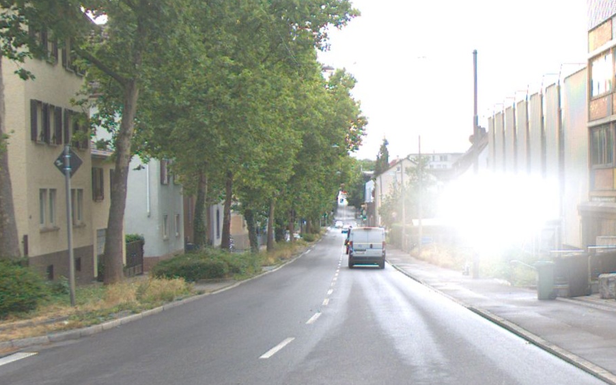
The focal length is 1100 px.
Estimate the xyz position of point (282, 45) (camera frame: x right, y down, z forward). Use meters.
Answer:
(-1.04, -5.86, 46.71)

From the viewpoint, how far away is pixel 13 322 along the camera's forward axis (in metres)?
16.7

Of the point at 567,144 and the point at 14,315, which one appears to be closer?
the point at 14,315

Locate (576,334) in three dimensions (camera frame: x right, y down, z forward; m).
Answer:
(4.02, 2.02, 16.23)

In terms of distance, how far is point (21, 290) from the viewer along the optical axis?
59.6ft

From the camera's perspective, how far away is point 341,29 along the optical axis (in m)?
40.8

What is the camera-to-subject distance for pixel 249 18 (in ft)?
125

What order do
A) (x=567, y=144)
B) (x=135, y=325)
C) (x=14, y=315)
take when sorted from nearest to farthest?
(x=14, y=315), (x=135, y=325), (x=567, y=144)

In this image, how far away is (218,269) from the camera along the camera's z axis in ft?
131

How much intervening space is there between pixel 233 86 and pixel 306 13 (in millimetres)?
3982

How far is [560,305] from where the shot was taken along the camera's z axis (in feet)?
77.5

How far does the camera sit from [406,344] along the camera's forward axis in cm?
1580

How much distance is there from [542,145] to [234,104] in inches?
1488

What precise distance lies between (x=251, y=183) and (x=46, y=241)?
17102 mm

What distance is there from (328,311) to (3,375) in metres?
10.9

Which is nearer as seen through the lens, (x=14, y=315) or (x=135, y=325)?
(x=14, y=315)

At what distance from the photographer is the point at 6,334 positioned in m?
16.1

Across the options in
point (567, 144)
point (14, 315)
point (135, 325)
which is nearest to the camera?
point (14, 315)

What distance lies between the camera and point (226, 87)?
123ft

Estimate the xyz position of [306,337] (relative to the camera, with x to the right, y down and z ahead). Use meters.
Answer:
(-0.01, 2.11, 16.80)

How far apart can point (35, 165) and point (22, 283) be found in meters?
21.6

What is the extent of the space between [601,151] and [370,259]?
47.6 feet
